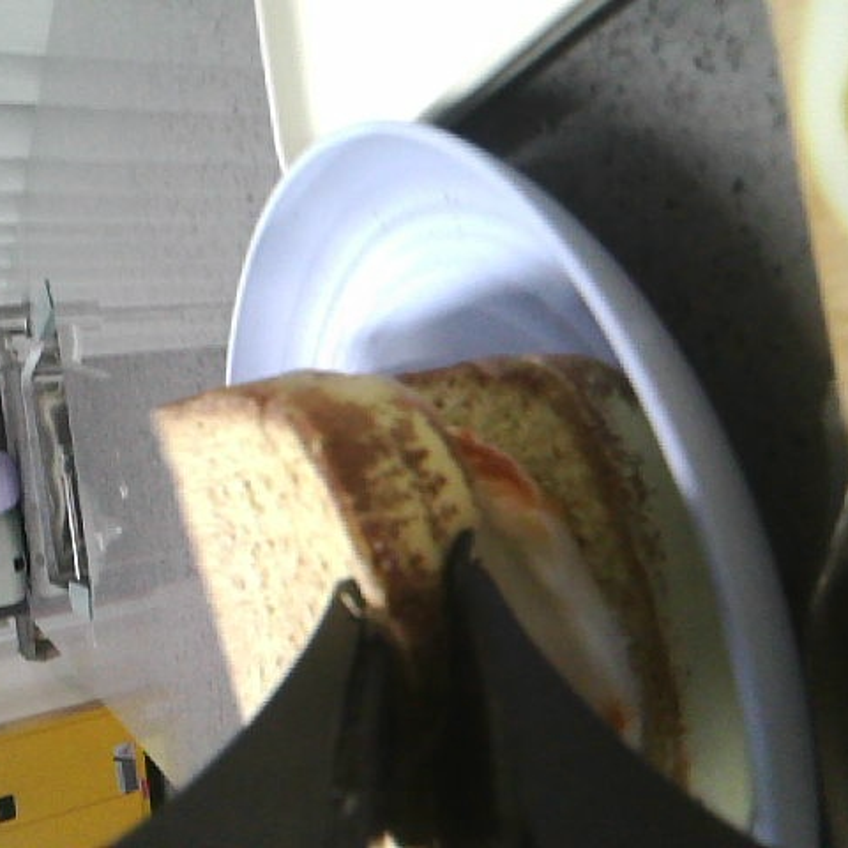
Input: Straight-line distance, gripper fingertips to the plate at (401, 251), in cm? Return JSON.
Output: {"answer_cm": 11.4}
